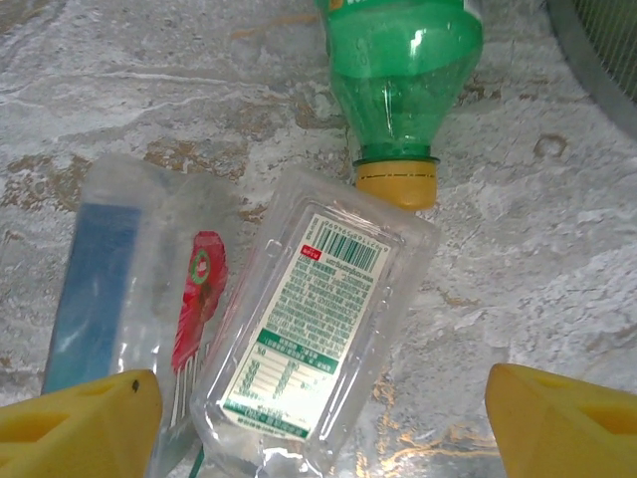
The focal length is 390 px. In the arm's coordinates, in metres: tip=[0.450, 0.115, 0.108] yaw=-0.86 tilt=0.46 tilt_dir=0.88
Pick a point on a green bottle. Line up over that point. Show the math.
Green bottle: at (403, 60)
Going straight down, the gripper lands at: (331, 353)
Gap right in the image: about 0.026 m
Gap up in the image: about 0.094 m
Image right, in the arm's axes = (cos(yaw), sin(yaw)) = (cos(-0.86), sin(-0.86)) = (0.652, -0.758)
Image up, in the arm's axes = (-sin(yaw), cos(yaw)) = (0.758, 0.652)
Move = gap right * image right + gap up * image up = 0.026 * (0.652, -0.758) + 0.094 * (0.758, 0.652) = (0.088, 0.042) m
Goal = tip + move = (0.450, 0.115) + (0.088, 0.042) = (0.538, 0.157) m
Distance to move = sqrt(0.088^2 + 0.042^2) = 0.098 m
Lined up before moving (within 0.02 m)? 0.098 >= 0.02, so no
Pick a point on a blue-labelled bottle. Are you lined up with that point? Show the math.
Blue-labelled bottle: at (101, 289)
Going straight down, the gripper lands at: (331, 353)
Gap right in the image: about -0.080 m
Gap up in the image: about 0.020 m
Image right, in the arm's axes = (cos(yaw), sin(yaw)) = (cos(-0.86), sin(-0.86)) = (0.652, -0.758)
Image up, in the arm's axes = (-sin(yaw), cos(yaw)) = (0.758, 0.652)
Move = gap right * image right + gap up * image up = -0.080 * (0.652, -0.758) + 0.020 * (0.758, 0.652) = (-0.037, 0.074) m
Goal = tip + move = (0.450, 0.115) + (-0.037, 0.074) = (0.413, 0.189) m
Distance to move = sqrt((-0.037)^2 + 0.074^2) = 0.083 m
Lined up (within 0.02 m)? 0.083 >= 0.02, so no
